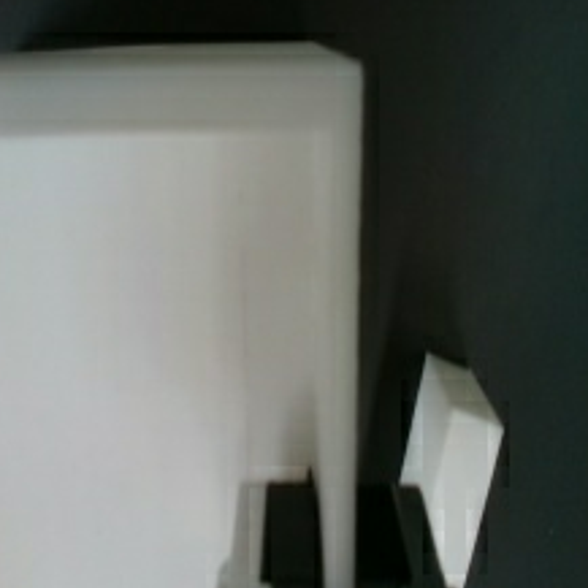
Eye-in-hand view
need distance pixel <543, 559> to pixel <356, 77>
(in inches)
approximately 6.3 in

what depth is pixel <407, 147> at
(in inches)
approximately 6.8 in

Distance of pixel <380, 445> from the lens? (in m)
approximately 0.196 m

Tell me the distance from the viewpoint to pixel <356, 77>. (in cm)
approximately 16.6 cm

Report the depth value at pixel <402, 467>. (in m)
approximately 0.198 m

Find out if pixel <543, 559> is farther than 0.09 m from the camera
yes

